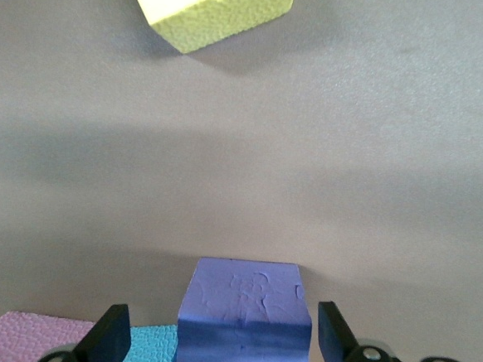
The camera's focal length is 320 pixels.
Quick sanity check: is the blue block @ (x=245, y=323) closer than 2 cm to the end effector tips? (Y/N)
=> N.
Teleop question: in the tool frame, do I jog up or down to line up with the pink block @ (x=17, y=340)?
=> Down.
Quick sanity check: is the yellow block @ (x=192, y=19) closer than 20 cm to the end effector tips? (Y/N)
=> Y.
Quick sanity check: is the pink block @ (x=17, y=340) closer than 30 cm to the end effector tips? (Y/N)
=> Y.
